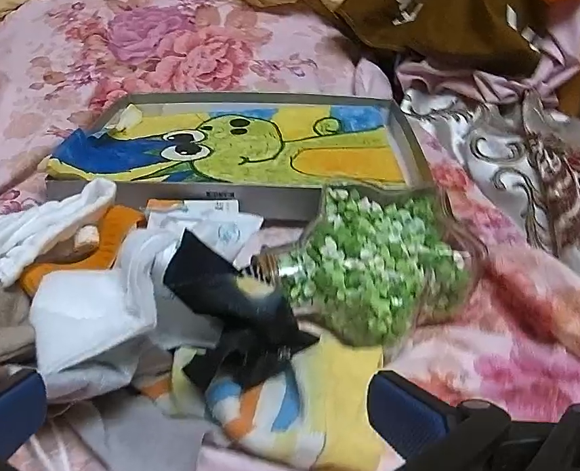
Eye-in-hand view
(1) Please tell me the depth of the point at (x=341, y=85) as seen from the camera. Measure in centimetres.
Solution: About 69.9 cm.
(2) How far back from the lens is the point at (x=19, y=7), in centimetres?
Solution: About 67.9 cm.
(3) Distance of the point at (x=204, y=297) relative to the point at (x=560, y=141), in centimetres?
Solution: About 39.4 cm.
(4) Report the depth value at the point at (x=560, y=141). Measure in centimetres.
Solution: About 44.3 cm.
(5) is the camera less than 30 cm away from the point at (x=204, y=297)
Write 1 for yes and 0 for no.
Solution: 1
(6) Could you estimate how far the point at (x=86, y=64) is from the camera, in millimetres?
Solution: About 633 mm.
